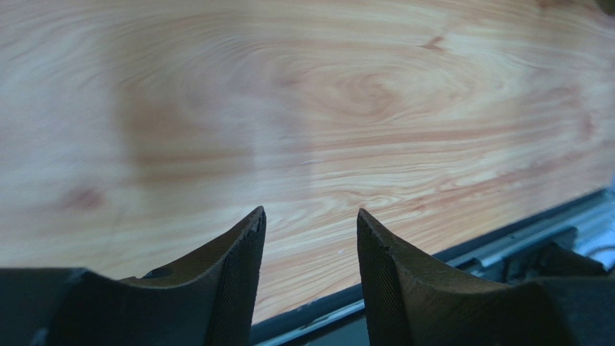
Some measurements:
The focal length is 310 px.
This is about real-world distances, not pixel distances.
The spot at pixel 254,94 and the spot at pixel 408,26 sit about 13.3 centimetres from each other.
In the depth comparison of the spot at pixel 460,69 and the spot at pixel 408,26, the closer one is the spot at pixel 408,26.
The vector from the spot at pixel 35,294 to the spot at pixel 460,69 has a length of 31.0 centimetres.
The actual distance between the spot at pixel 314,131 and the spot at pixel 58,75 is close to 14.0 centimetres.
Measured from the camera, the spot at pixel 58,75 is 13.9 centimetres away.
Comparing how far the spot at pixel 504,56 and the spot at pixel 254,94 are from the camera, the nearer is the spot at pixel 254,94.
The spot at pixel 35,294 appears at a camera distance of 3.2 centimetres.
